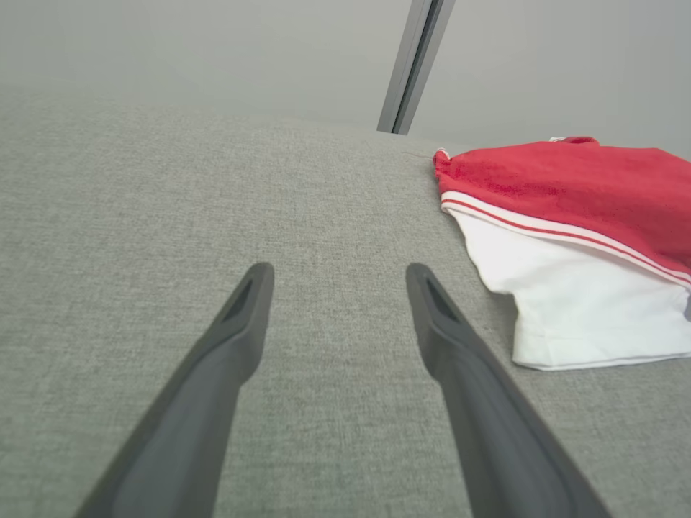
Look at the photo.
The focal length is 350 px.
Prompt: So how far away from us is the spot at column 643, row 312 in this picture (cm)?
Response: Maybe 19 centimeters.

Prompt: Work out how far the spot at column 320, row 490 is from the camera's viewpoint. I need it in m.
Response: Estimated at 0.11 meters.

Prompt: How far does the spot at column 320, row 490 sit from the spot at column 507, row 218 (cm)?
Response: Straight line: 20 centimeters.

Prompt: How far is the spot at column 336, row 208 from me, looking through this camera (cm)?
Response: I'd estimate 22 centimeters.

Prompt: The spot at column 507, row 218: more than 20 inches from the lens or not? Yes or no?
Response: No.

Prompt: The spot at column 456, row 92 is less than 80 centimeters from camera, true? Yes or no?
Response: Yes.

